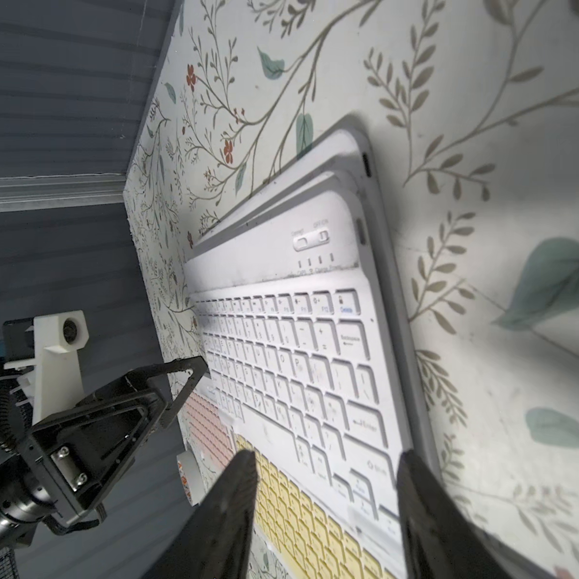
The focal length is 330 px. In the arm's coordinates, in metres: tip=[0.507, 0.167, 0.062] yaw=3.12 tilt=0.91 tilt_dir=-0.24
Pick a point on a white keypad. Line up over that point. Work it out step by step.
White keypad: at (296, 361)
Spot straight below the gripper: (425, 407)
Offset right in the picture ≈ -0.074 m
Offset up in the picture ≈ -0.012 m (measured in the arm's xy plane; from this camera angle, the point appears above the landing spot)
Picture right, in the arm's axes = (cos(yaw), sin(yaw)) = (cos(3.12), sin(3.12)) = (-1.000, 0.022)
Picture up, in the arm's axes = (-sin(yaw), cos(yaw)) = (-0.022, -1.000)
Move = offset right × picture right + offset up × picture up = -0.074 × (-1.000, 0.022) + (-0.012) × (-0.022, -1.000) = (0.074, 0.010) m
Goal = tip + move = (0.507, 0.167) + (0.074, 0.010) = (0.581, 0.177) m
Length of the move = √(0.074² + 0.010²) = 0.075 m
Lined up before the move (within 0.02 m)? 0.075 ≥ 0.02, so no
